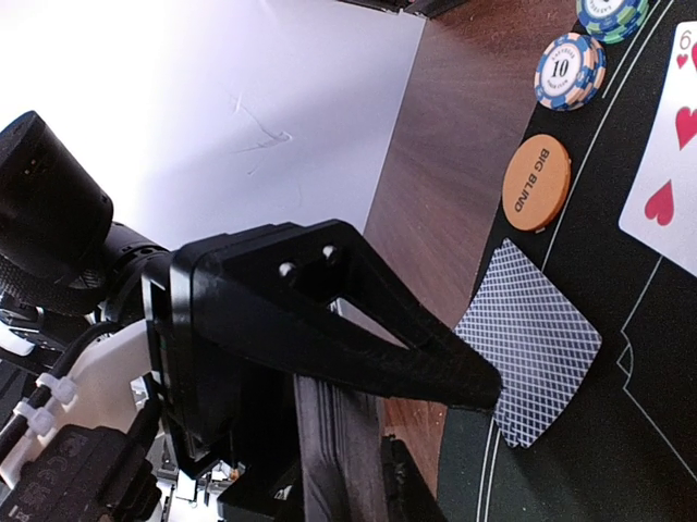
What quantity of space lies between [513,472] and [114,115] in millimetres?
604

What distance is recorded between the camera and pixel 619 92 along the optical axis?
0.371 ft

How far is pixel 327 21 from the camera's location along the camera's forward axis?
416 mm

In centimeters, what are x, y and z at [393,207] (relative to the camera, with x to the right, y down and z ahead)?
(4.2, -5.4, 39.0)

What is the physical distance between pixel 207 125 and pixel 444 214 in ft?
1.230

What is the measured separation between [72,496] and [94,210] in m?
0.115

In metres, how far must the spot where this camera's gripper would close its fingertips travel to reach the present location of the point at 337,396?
0.019

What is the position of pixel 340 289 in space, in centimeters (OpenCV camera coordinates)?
(-0.5, 1.1, 12.6)

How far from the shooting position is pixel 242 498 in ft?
0.336

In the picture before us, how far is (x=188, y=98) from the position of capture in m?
0.448

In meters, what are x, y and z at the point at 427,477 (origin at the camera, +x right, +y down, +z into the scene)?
(0.048, 0.144, 0.209)

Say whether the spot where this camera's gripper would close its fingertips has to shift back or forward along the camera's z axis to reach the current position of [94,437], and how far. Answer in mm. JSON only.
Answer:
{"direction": "back", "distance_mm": 23}

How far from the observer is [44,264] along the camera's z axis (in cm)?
11.4

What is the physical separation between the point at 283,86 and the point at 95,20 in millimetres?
312

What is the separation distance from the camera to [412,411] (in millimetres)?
254

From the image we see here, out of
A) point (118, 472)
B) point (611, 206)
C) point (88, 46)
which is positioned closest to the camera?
point (118, 472)

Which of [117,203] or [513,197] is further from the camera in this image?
[117,203]

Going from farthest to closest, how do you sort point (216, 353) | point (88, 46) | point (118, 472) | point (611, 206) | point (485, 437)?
point (88, 46), point (485, 437), point (611, 206), point (216, 353), point (118, 472)

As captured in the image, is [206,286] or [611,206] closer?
[206,286]

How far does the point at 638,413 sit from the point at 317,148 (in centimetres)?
48.5

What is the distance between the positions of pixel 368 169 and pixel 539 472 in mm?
457

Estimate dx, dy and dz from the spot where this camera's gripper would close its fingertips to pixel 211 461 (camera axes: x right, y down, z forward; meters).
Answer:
(-0.053, 0.020, 0.022)

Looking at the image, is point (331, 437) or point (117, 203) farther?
point (117, 203)

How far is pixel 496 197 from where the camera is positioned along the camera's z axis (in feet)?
0.670

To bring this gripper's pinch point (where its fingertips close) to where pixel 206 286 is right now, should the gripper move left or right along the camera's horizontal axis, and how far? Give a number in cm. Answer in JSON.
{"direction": "left", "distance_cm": 3.9}

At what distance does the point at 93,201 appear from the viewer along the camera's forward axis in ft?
0.424

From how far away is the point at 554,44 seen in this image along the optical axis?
140 mm
